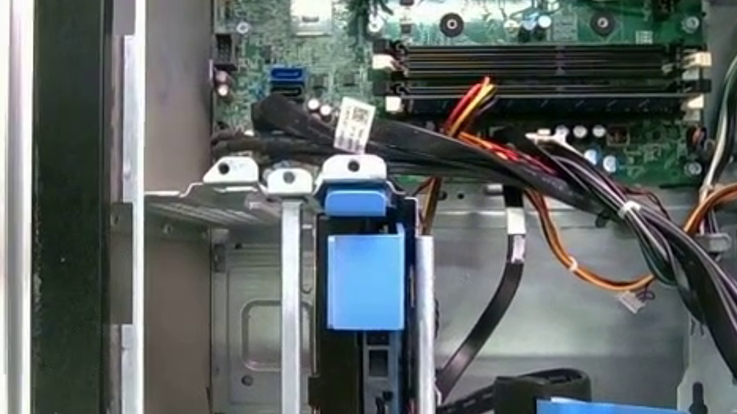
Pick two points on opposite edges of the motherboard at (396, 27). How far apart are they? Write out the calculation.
Real span ≈ 24.3 cm
Edges: (215, 27), (703, 27)
Span in pixels = 703 - 215 = 488 px
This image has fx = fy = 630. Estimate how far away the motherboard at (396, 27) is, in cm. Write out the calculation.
Distance from the camera = focal length · real span / span in pixels = 630 · 24.3 / 488 = 31.4 cm
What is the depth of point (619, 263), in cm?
32.2
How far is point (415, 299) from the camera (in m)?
0.183
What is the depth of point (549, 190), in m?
0.254
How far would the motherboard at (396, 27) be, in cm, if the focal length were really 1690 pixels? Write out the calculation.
Distance from the camera = focal length · real span / span in pixels = 1690 · 24.3 / 488 = 84.2 cm
